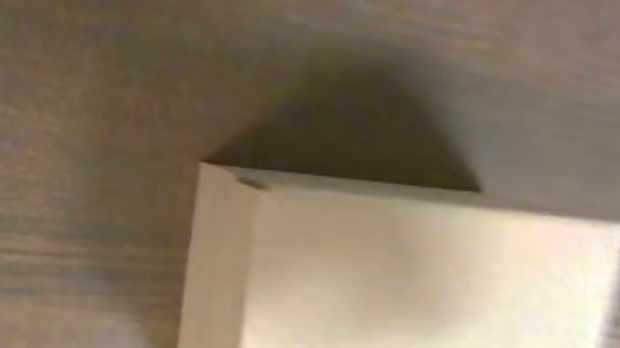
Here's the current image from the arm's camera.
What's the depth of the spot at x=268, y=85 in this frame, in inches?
14.0 inches
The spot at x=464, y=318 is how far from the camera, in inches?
11.8 inches
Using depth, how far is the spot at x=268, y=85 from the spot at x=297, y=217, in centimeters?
11.9 centimeters
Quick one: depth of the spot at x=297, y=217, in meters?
0.259 meters
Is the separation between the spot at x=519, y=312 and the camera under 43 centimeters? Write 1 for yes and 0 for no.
1
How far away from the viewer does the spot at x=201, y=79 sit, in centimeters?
33.9 centimeters
